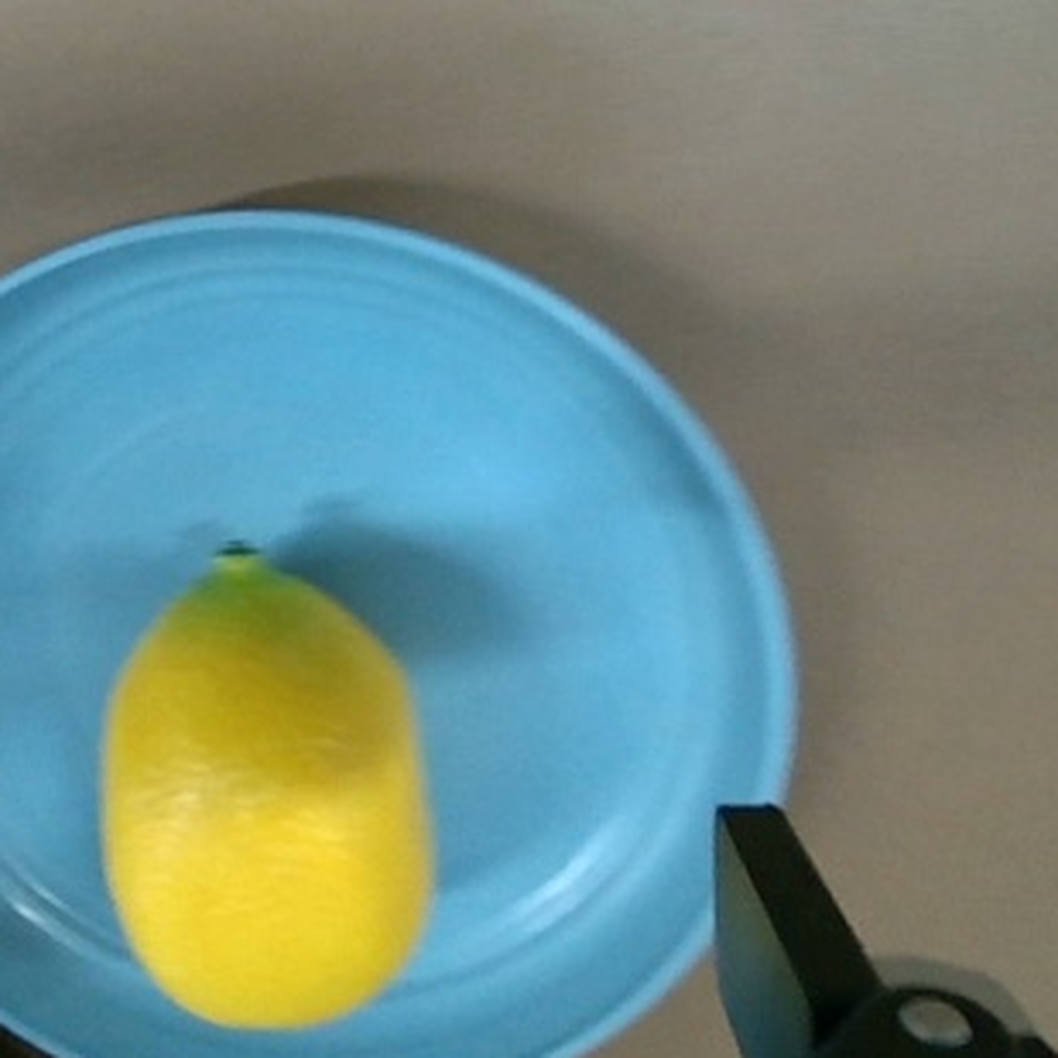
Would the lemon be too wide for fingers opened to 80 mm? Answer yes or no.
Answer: no
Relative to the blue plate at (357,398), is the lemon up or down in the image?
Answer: down
